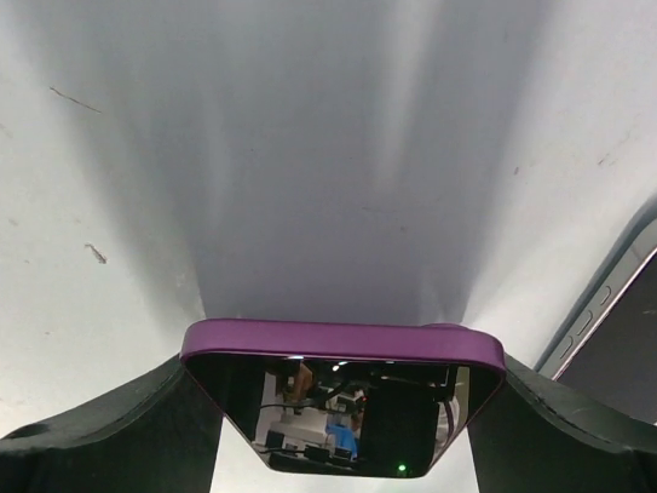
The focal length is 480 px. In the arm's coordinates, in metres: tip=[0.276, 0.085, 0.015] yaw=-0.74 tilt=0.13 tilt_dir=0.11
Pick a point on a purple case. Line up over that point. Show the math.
Purple case: pixel (344, 411)
Going straight down, the gripper lands at: (344, 340)
Error right in the image ≈ -0.002 m
Error up in the image ≈ -0.006 m
Image right, in the arm's axes = (cos(yaw), sin(yaw)) = (cos(-0.74), sin(-0.74)) = (0.738, -0.674)
Image up, in the arm's axes = (-sin(yaw), cos(yaw)) = (0.674, 0.738)
Move = error right × image right + error up × image up = -0.002 × (0.738, -0.674) + (-0.006) × (0.674, 0.738) = (-0.006, -0.003) m
Target = tip + move = (0.276, 0.085) + (-0.006, -0.003) = (0.270, 0.082) m
Length of the move = √((-0.006)² + (-0.003)²) = 0.007 m
Lined up to begin with (within 0.02 m)? 0.007 < 0.02, so yes
